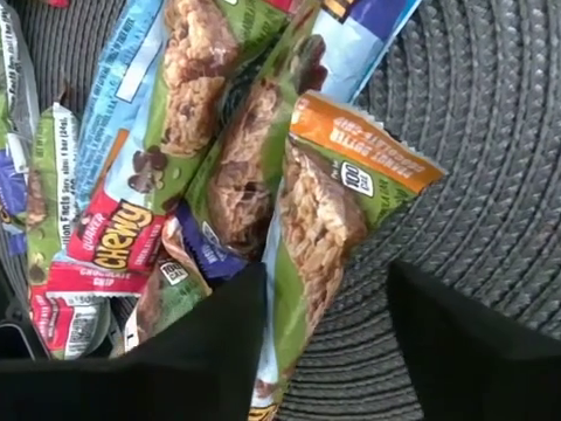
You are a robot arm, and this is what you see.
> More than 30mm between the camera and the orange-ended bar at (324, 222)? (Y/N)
Y
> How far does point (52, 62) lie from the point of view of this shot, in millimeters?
About 185mm.
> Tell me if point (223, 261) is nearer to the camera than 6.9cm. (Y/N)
N
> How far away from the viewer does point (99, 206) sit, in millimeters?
Around 132mm.
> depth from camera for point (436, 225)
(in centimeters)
I'd say 10.1cm.
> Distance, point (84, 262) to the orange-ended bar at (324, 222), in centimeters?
Close to 10.4cm.
